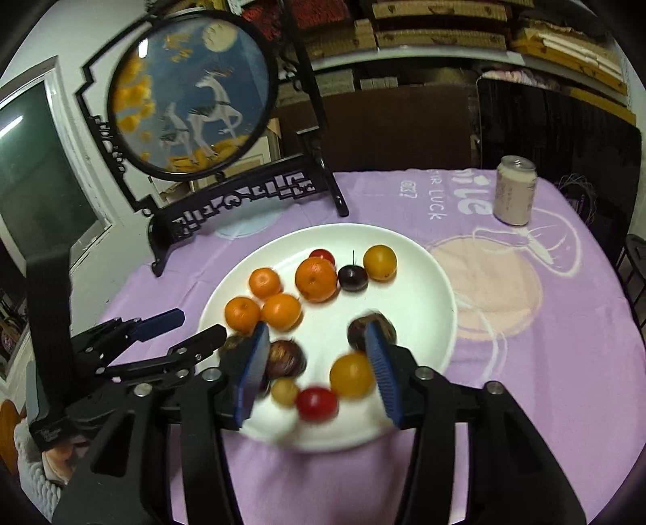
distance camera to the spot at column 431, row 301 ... 0.21 m
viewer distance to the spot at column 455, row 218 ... 0.32 m
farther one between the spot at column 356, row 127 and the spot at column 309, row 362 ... the spot at column 356, row 127
